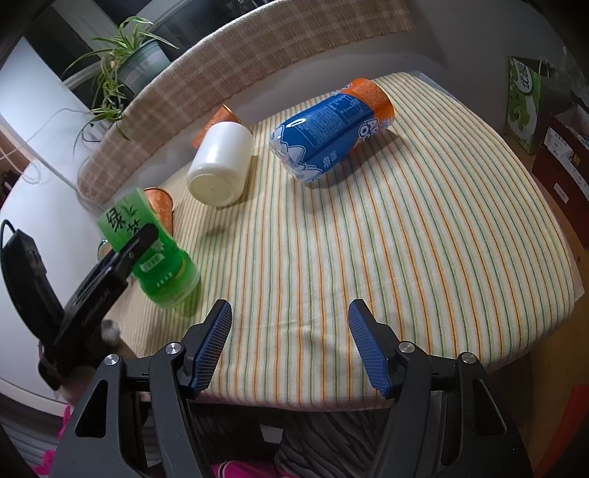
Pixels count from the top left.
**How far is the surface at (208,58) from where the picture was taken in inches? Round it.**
11 inches

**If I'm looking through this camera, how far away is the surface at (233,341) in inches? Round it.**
7 inches

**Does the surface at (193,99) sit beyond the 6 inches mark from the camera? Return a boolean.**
true

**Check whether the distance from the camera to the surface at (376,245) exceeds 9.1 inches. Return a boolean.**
false

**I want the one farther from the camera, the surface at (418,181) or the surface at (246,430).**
the surface at (246,430)

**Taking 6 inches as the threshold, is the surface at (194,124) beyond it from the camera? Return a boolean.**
true

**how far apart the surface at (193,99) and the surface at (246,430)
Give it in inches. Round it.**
26 inches

